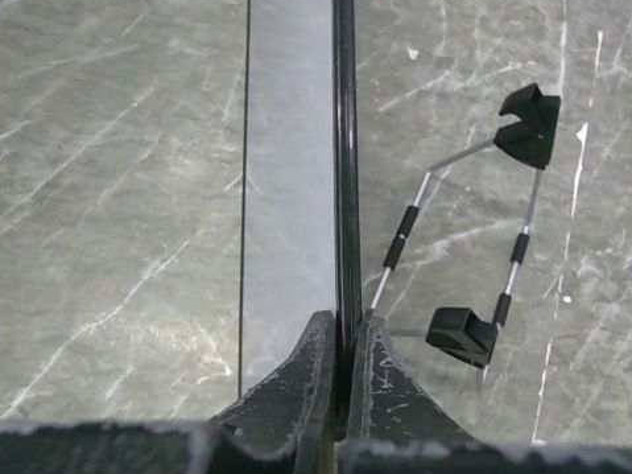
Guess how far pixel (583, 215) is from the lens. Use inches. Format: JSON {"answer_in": 19.4}
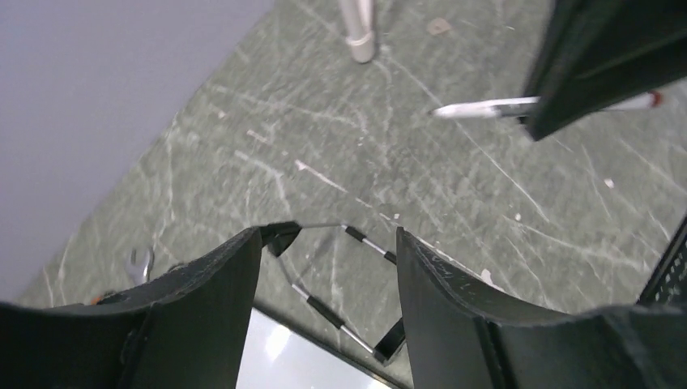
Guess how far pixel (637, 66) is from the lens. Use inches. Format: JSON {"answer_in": 6.5}
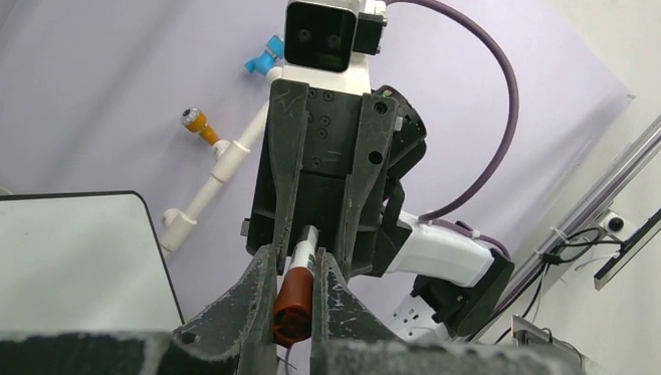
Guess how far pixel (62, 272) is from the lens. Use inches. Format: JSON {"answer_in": 18.0}
